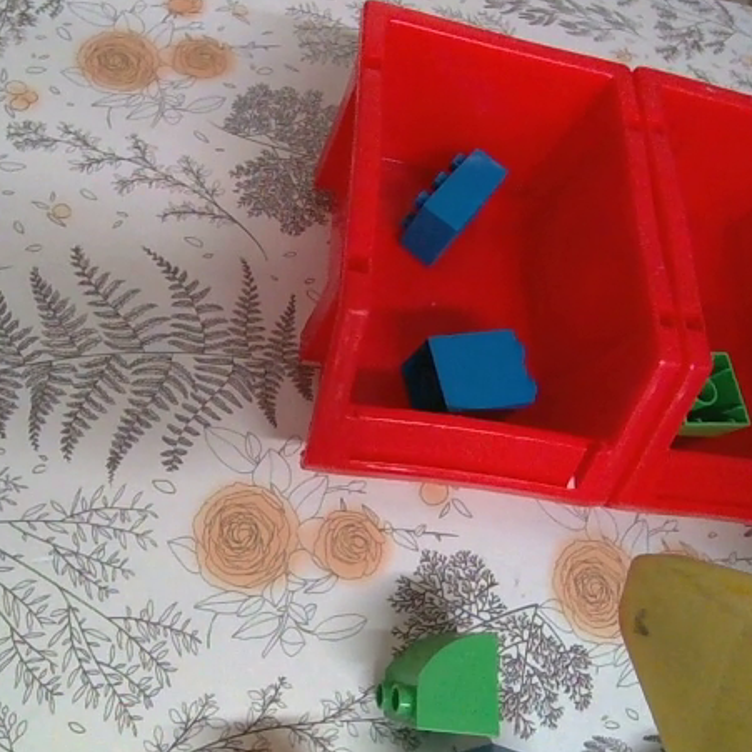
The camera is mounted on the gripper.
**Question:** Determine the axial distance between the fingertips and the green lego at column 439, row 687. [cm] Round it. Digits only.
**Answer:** 7

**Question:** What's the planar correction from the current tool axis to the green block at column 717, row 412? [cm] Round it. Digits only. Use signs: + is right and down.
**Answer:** 18, 6

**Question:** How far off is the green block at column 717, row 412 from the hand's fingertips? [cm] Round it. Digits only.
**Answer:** 25

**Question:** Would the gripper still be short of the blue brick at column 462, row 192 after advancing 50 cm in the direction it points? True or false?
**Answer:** false

